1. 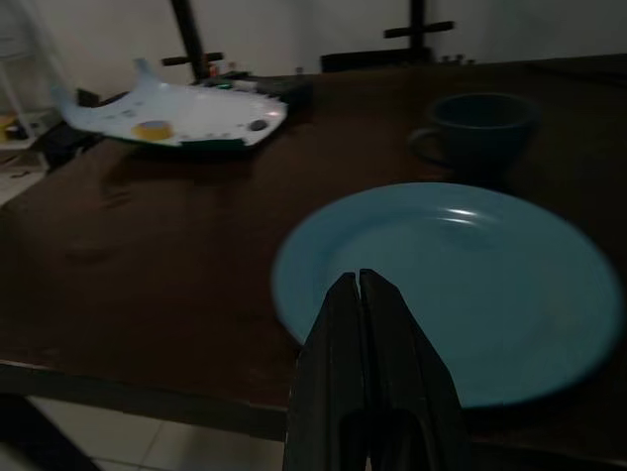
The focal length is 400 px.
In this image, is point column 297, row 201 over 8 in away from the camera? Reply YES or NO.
YES
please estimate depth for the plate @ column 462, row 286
10.0 in
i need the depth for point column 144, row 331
10.3 in
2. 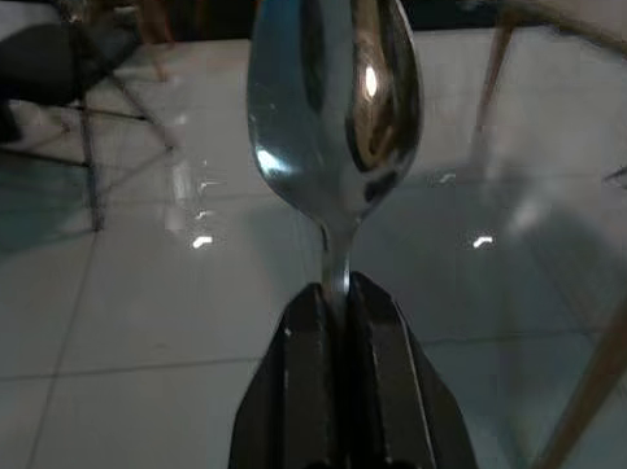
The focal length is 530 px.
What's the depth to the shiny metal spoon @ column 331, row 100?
4.2 in
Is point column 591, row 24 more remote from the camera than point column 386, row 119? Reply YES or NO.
YES
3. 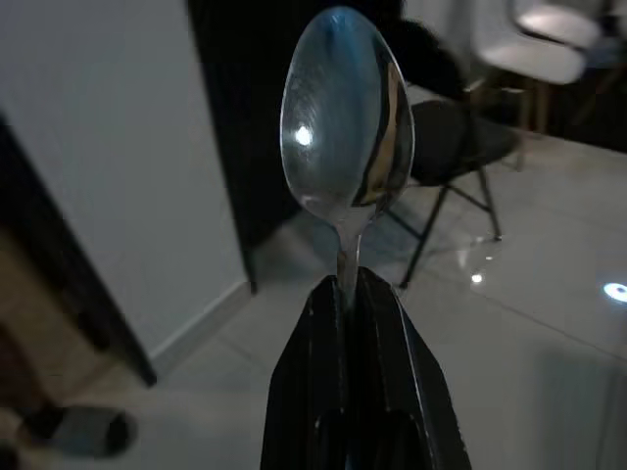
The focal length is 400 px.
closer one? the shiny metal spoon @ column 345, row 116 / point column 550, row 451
The shiny metal spoon @ column 345, row 116
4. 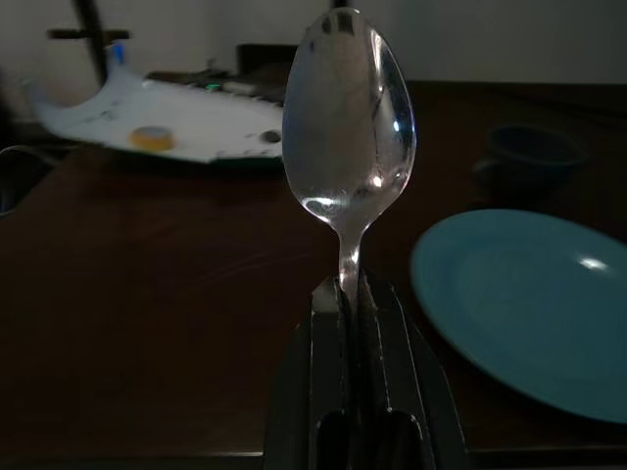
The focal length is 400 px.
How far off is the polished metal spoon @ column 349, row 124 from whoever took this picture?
4.7 in
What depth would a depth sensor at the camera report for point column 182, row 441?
8.6 in
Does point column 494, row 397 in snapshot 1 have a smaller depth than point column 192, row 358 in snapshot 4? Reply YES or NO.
YES
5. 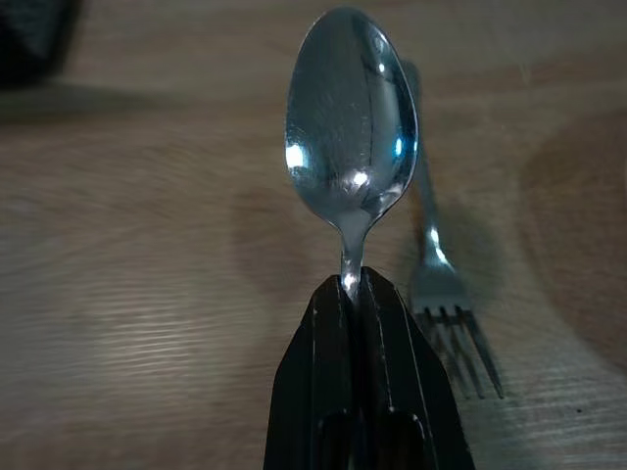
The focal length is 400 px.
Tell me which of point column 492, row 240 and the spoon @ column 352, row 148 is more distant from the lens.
Point column 492, row 240
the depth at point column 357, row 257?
4.3 in
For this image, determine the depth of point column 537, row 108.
8.5 in
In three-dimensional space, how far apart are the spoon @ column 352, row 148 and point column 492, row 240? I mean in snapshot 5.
3.7 in
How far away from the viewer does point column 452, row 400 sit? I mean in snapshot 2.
3.0 in
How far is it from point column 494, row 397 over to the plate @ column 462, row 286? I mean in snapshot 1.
3.1 in
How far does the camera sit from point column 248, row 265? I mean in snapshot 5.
7.4 in
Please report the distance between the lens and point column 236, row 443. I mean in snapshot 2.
2.9 in
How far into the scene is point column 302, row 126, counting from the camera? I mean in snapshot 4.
5.0 in
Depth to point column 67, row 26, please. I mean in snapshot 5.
11.6 in
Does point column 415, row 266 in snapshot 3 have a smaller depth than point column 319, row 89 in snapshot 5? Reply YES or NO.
NO
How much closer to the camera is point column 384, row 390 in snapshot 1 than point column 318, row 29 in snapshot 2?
1.6 in
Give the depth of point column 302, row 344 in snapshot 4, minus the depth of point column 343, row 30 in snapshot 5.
-1.4 in
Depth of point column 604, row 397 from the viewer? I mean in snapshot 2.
28.7 in
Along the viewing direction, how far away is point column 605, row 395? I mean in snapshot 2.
28.6 in
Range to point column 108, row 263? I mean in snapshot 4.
13.1 in
